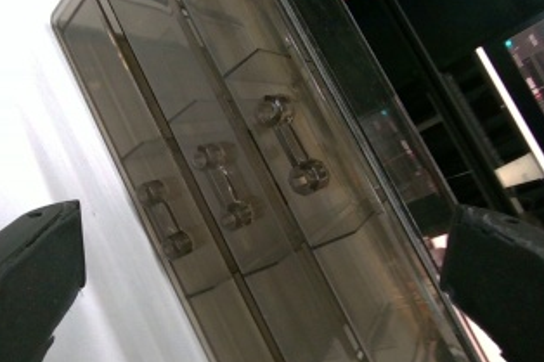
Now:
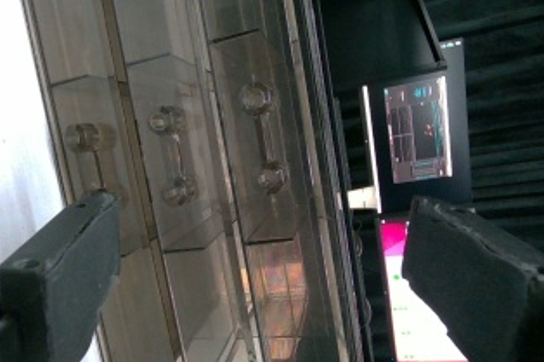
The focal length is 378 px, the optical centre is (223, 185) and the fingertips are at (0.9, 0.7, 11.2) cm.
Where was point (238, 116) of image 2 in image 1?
[266, 132]
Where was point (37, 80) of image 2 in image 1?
[111, 159]
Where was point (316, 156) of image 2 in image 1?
[347, 146]
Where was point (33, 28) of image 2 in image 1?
[99, 119]
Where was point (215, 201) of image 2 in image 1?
[276, 216]
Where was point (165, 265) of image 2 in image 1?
[250, 289]
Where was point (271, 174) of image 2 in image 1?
[306, 174]
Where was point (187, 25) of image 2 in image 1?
[203, 69]
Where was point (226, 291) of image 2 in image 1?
[322, 303]
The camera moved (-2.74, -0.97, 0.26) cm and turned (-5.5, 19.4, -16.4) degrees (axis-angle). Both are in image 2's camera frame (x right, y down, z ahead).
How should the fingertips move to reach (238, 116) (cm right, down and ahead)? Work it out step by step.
Match in image 1: (266, 132)
Lens distortion: small
Corrected for the turn = (266, 132) rotated by (5.5, -19.4, 16.4) degrees = (157, 90)
Parallax in x = 157 - 238 = -81 px
Pixels from centre = 157 - 223 = -66 px
Depth = (focal length · move right - pixels from centre · move ahead) / parallax = (378 · (-2.74) - (-66) · 0.26) / (-81) = (-1035.72 - (-17.16)) / (-81) = -1018.56 / (-81) = 12.6 cm
Right of the camera = (x - centre x) · depth / focal length = (238 - 223) · 12.6 / 378 = 0.5 cm
Down from the camera = (y - centre y) · depth / focal length = (116 - 185) · 12.6 / 378 = -2.3 cm
Offset = (right, down, depth) - fingertips = (0.5, -2.3, 12.6) - (0.9, 0.7, 11.2) = (-0.4, -3.0, 1.4) cm
Between the fingers? no
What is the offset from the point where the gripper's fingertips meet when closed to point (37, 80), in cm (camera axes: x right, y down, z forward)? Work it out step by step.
Match in image 1: (111, 159)
Lens distortion: small
Corrected for the turn = (111, 159) rotated by (5.5, -19.4, 16.4) degrees = (-31, 57)
Parallax in x = -31 - 37 = -68 px
Pixels from centre = -31 - 223 = -254 px
Depth = (focal length · move right - pixels from centre · move ahead) / parallax = (378 · (-2.74) - (-254) · 0.26) / (-68) = (-1035.72 - (-66.04)) / (-68) = -969.68 / (-68) = 14.3 cm
Right of the camera = (x - centre x) · depth / focal length = (37 - 223) · 14.3 / 378 = -7.0 cm
Down from the camera = (y - centre y) · depth / focal length = (80 - 185) · 14.3 / 378 = -4.0 cm
Offset = (right, down, depth) - fingertips = (-7.0, -4.0, 14.3) - (0.9, 0.7, 11.2) = (-7.9, -4.7, 3.1) cm
Between the fingers? no
